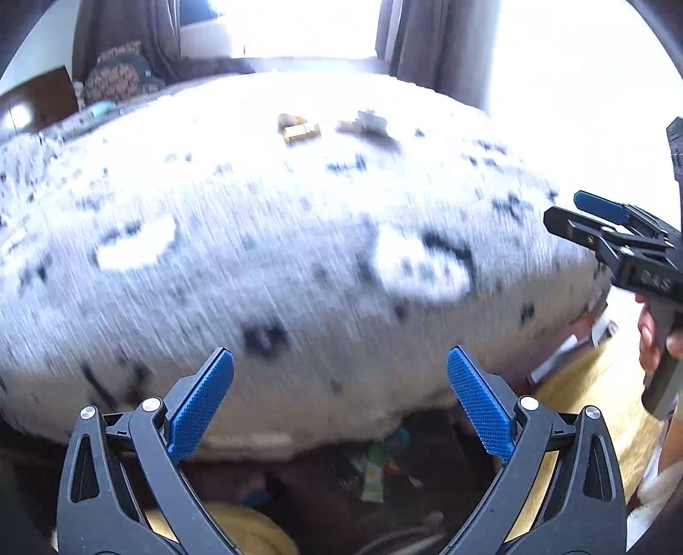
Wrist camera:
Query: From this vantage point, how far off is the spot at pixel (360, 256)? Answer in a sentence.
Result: In camera coordinates, the spot at pixel (360, 256) has a depth of 0.196m.
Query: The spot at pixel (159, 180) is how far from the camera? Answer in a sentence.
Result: Seen from the camera, the spot at pixel (159, 180) lies at a depth of 0.263m.
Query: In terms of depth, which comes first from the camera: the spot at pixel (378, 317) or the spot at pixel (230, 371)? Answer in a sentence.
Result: Depth-wise, of the spot at pixel (378, 317) and the spot at pixel (230, 371), the nearer is the spot at pixel (230, 371).
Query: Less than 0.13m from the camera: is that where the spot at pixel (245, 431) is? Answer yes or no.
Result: No.
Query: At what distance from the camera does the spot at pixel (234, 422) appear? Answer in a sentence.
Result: Looking through the camera, the spot at pixel (234, 422) is about 0.160m away.
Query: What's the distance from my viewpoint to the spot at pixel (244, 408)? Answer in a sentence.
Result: The spot at pixel (244, 408) appears at a camera distance of 0.156m.
